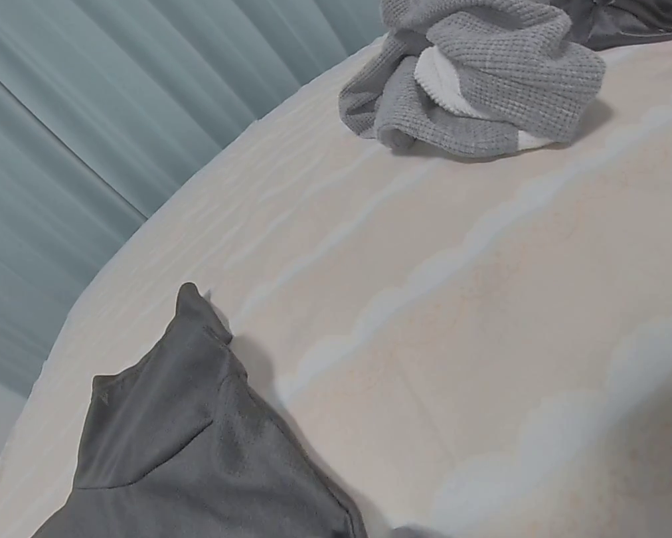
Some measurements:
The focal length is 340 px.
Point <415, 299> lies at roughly 12.9 cm from the camera.
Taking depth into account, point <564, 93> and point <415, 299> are 11.5 cm apart.
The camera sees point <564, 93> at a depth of 13.1 cm.
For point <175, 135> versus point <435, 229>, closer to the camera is point <435, 229>.
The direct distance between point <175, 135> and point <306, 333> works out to 132.9 cm.
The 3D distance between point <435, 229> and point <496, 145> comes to 5.6 cm.
